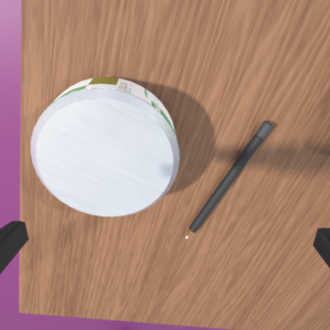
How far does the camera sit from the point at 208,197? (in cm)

Approx. 21.4 centimetres

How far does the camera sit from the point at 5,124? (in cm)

Approx. 99.6 centimetres

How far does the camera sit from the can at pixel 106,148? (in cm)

Approx. 14.8 centimetres

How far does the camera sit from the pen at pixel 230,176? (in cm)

Approx. 19.7 centimetres

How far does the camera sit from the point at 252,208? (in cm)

Approx. 22.3 centimetres

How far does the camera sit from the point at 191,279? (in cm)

Approx. 26.5 centimetres

